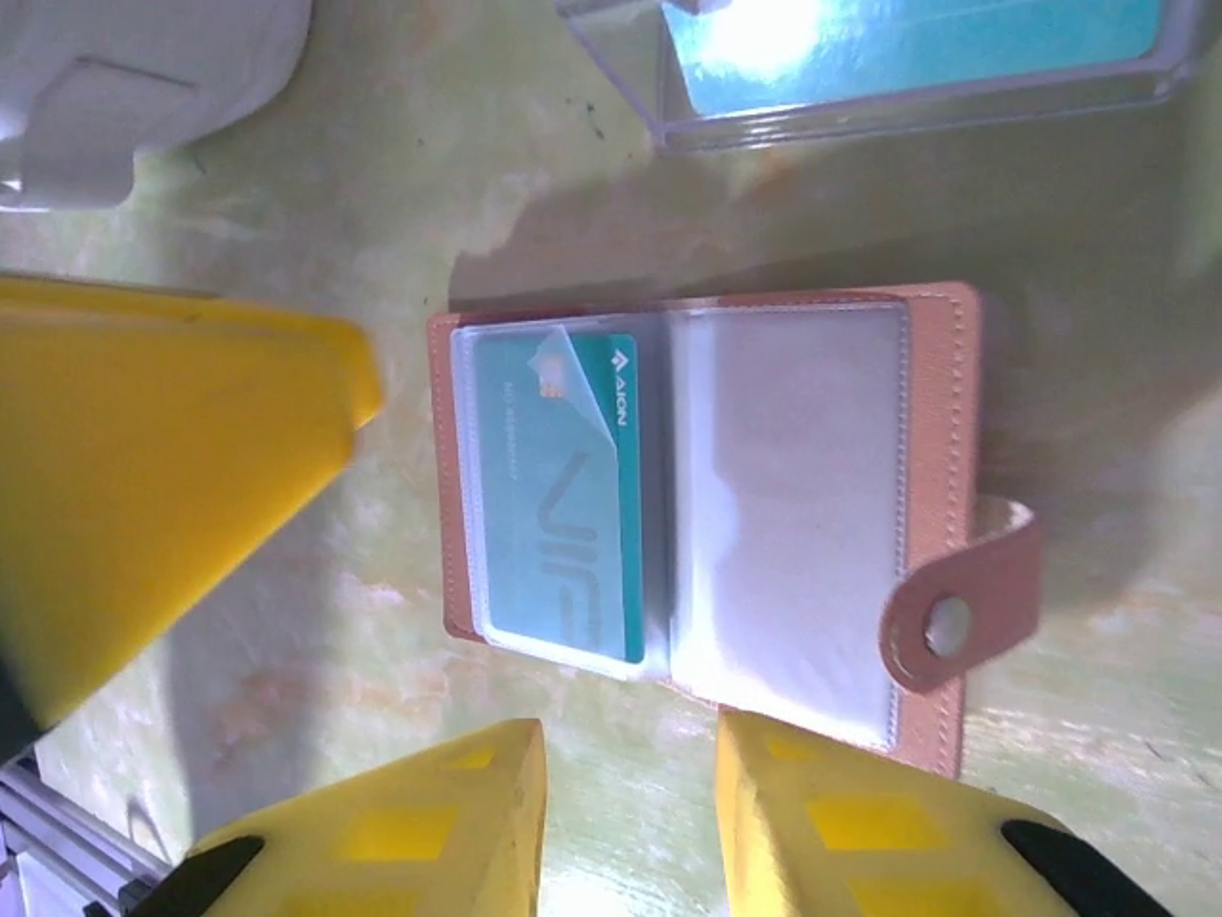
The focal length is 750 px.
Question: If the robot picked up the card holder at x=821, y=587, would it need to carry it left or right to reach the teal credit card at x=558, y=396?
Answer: left

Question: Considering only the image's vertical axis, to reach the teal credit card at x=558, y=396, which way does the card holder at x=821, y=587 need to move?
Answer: up

